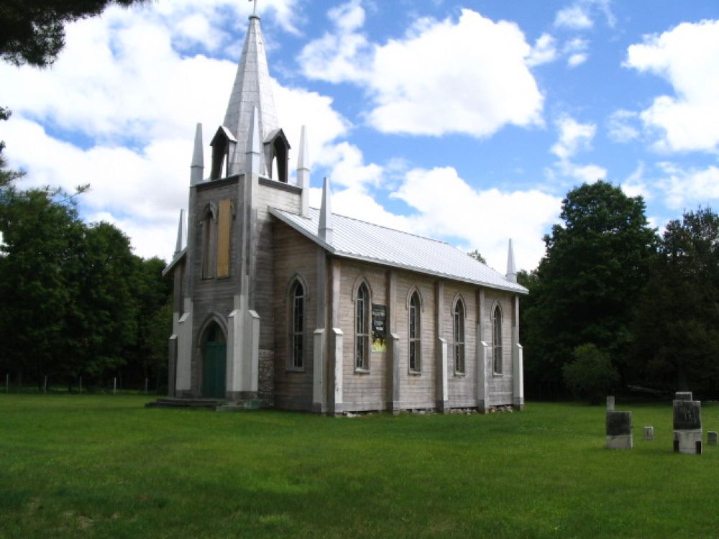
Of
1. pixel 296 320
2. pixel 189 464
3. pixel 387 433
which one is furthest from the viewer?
pixel 296 320

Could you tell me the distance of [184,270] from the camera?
111 ft

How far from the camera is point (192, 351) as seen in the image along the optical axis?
31641 mm

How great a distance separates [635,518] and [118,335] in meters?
53.9

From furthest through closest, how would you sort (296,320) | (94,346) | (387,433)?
1. (94,346)
2. (296,320)
3. (387,433)

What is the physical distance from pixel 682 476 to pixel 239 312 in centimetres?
1936

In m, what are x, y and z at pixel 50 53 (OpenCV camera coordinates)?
(-4.50, -3.15, 11.27)

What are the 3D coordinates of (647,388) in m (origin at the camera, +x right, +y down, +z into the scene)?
(19.52, 8.07, 52.44)

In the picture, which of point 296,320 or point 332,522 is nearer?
point 332,522

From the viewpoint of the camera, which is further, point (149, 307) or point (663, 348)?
point (149, 307)

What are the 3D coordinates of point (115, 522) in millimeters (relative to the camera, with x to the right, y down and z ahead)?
(-3003, 3109, 9516)

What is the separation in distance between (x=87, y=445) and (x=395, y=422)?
11915 millimetres

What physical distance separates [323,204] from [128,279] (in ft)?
119

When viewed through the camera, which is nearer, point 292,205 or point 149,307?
point 292,205

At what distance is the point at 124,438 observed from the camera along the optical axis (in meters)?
18.7

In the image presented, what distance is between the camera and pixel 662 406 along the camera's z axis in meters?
45.0

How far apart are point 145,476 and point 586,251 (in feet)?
144

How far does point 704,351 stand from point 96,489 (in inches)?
1582

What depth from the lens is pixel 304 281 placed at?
98.4 feet

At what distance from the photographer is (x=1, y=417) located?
2303cm

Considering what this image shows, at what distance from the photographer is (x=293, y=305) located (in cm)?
3055

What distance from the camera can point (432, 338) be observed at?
34.8m

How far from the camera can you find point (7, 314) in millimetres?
52969
